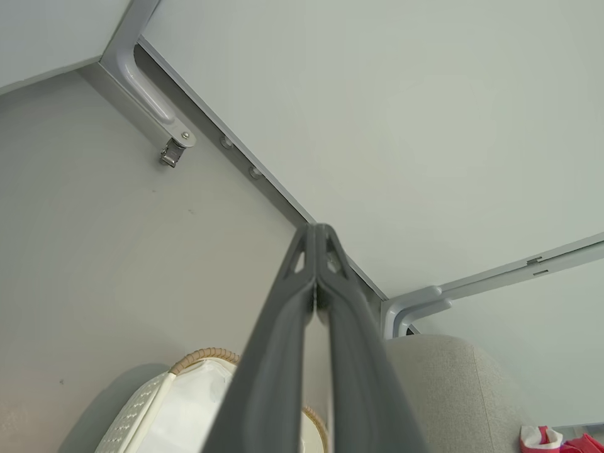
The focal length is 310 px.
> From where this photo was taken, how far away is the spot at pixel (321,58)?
Approx. 52.5 cm.
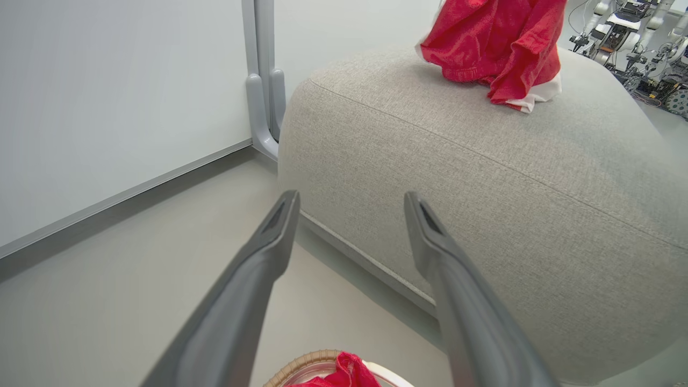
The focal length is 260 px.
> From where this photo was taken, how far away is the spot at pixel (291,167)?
Approx. 40.9 cm.
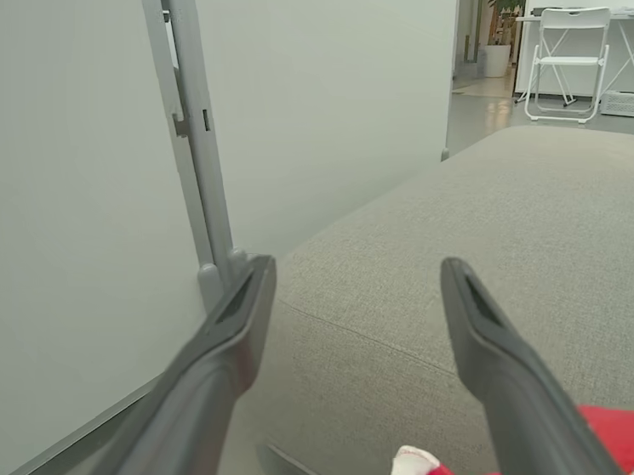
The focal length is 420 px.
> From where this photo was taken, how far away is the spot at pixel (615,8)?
Approx. 279.6 cm.
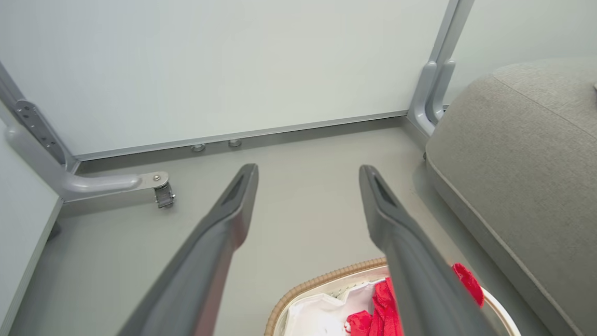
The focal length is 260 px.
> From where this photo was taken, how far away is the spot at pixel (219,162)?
Approx. 67.5 cm.
